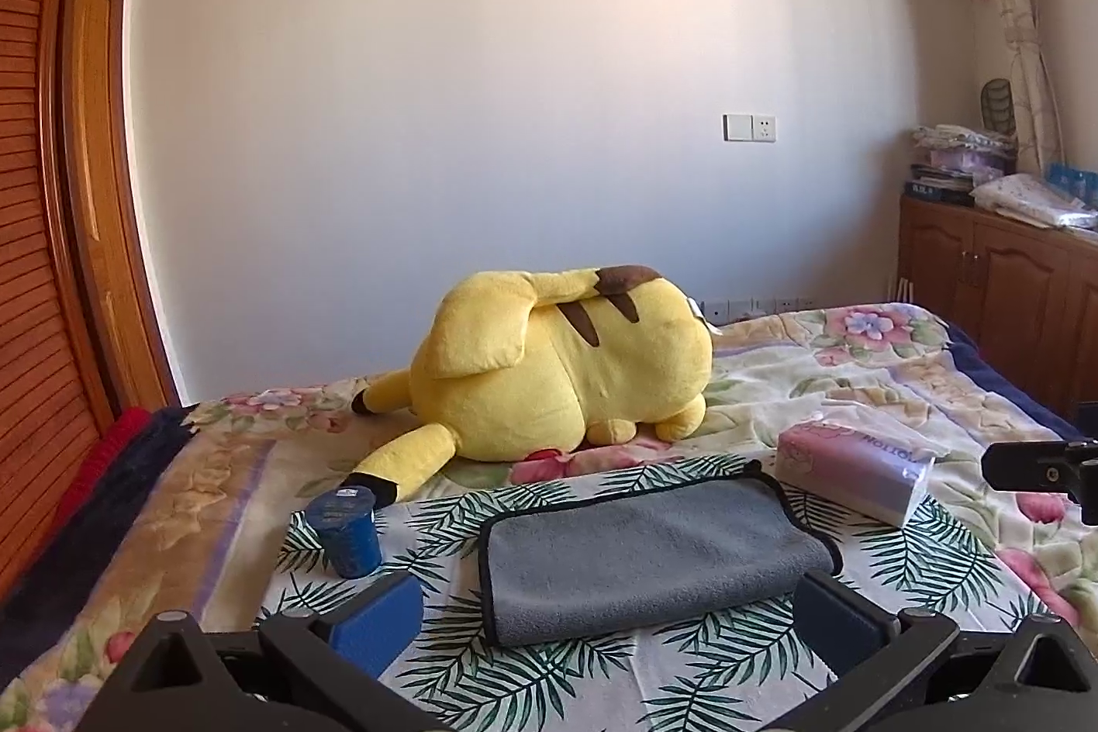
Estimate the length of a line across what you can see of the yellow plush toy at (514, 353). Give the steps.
True size ~ 21.9 cm
Edges: (497, 271), (536, 452)
Size in pixels = sqrt((536 - 497)**2 + (452 - 271)**2) = 185 px
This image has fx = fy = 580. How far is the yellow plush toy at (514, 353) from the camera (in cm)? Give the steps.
Depth = focal length * true size / size in pixels = 580 * 21.9 / 185 = 68.7 cm
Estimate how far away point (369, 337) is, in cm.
158.3
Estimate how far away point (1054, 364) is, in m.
1.160
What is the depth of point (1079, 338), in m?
1.056
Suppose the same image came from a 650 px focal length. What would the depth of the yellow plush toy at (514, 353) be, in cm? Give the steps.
Depth = focal length * true size / size in pixels = 650 * 21.9 / 185 = 76.9 cm
